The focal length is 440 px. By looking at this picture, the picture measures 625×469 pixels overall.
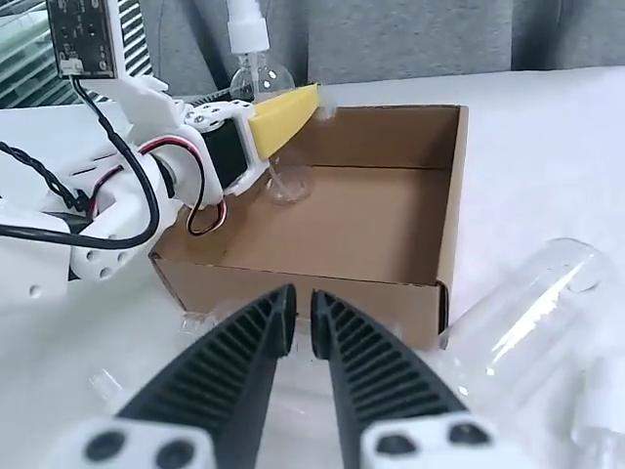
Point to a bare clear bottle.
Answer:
(533, 308)

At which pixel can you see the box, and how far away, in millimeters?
(391, 209), 327 millimeters

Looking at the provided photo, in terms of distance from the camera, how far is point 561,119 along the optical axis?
0.38 meters

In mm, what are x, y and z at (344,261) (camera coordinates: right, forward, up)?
(16, 296, -18)

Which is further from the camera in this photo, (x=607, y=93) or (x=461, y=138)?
(x=607, y=93)

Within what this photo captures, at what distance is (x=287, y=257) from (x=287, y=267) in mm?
10

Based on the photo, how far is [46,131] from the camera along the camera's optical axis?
0.49 metres

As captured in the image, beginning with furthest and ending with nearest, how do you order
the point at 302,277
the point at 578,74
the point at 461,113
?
1. the point at 578,74
2. the point at 461,113
3. the point at 302,277

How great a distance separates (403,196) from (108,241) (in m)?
0.22

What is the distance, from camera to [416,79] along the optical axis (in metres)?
0.47

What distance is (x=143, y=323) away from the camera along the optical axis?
272 millimetres

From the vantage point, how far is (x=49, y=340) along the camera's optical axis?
274 mm

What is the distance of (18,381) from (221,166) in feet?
0.57

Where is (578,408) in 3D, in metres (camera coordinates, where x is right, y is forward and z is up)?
(0.120, 0.205, -0.081)

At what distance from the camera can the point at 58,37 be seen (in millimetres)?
180

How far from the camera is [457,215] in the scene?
238 mm

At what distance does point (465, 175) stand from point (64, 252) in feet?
0.92

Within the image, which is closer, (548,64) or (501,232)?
(501,232)

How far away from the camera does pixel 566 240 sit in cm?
27.9
